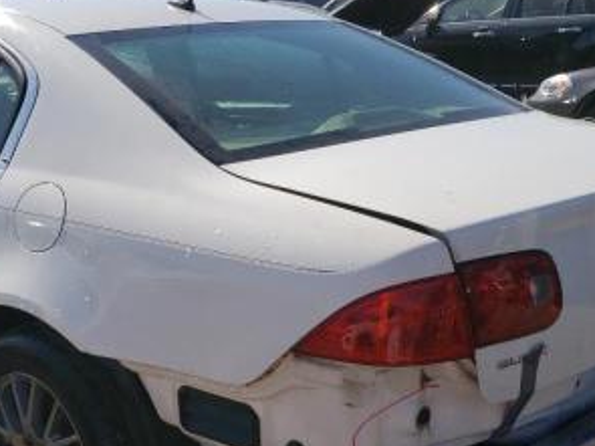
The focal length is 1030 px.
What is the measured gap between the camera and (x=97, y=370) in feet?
8.31

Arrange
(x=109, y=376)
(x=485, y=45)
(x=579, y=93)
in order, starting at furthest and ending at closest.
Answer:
(x=485, y=45)
(x=579, y=93)
(x=109, y=376)

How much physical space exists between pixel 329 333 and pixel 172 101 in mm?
930

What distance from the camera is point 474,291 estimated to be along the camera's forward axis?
6.89ft

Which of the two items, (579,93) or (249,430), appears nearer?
(249,430)

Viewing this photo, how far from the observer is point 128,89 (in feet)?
8.90

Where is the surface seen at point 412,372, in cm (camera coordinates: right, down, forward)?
(23, 30, 207)

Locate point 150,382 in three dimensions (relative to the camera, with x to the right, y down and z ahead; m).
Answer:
(-0.34, 0.37, 2.37)

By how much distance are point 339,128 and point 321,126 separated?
0.05m

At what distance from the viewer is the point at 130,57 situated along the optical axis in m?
2.89

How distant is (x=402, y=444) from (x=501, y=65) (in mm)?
8792

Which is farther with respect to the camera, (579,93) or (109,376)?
(579,93)

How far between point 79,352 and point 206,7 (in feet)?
4.76

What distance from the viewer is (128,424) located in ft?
8.13

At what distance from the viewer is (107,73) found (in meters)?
2.78

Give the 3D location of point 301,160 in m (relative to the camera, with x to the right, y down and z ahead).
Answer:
(0.01, -0.15, 2.50)

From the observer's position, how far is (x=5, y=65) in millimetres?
2983

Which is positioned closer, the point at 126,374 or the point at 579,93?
the point at 126,374

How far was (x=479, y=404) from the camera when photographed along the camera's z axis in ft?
7.21

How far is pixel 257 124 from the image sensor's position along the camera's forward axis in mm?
2716

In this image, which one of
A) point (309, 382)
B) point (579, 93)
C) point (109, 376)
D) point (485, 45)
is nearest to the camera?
point (309, 382)

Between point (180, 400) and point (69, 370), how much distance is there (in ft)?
1.28

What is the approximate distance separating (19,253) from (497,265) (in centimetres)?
123
